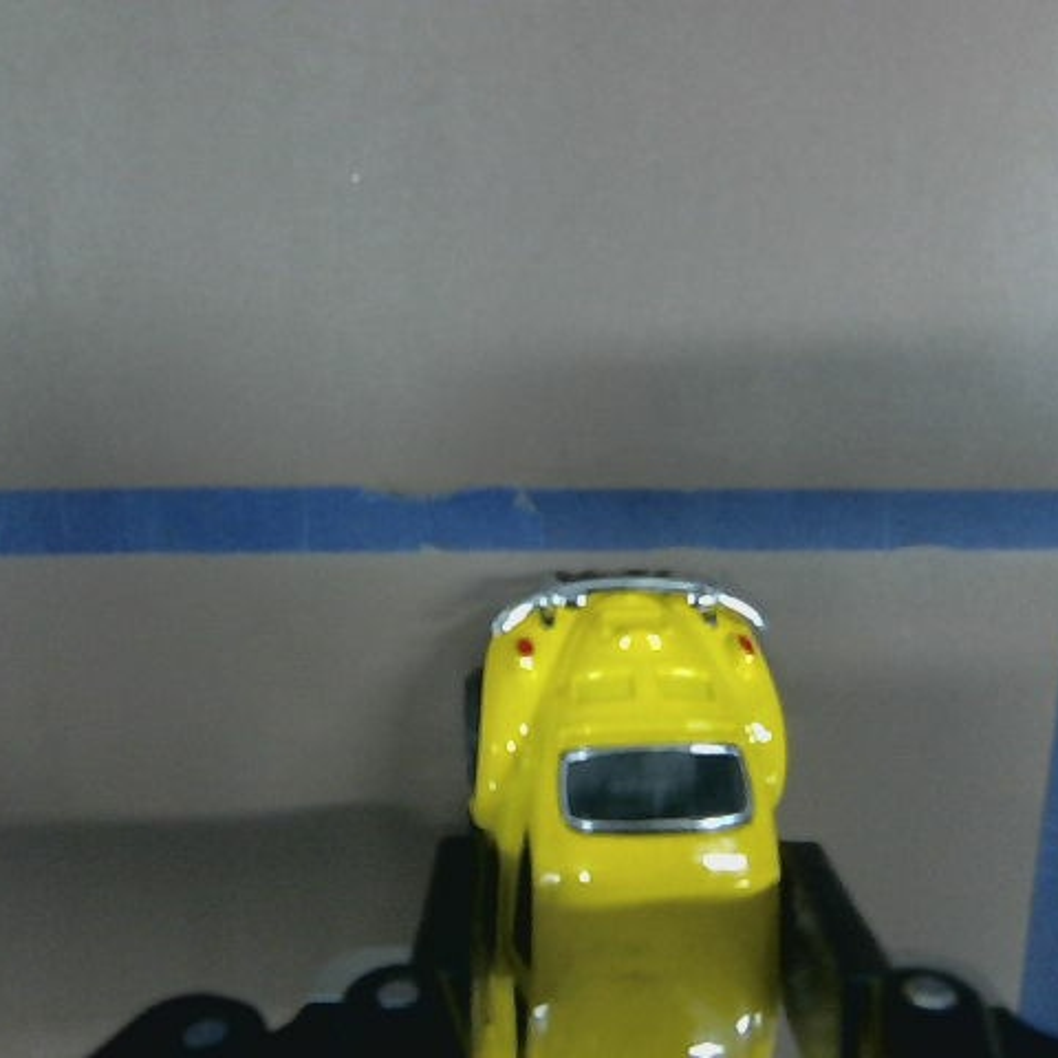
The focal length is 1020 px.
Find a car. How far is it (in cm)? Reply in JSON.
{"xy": [624, 721], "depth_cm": 13.6}
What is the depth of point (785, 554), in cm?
16.5
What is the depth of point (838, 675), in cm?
17.1
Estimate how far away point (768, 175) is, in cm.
15.1
